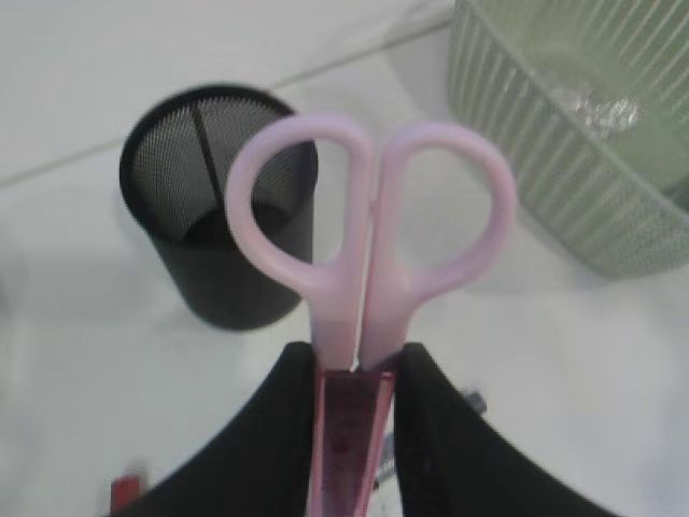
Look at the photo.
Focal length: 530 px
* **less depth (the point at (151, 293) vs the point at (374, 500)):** The point at (374, 500)
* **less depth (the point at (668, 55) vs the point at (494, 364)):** The point at (494, 364)
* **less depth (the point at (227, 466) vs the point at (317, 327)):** The point at (227, 466)
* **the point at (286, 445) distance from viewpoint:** 0.079 m
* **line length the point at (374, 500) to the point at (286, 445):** 0.214 m
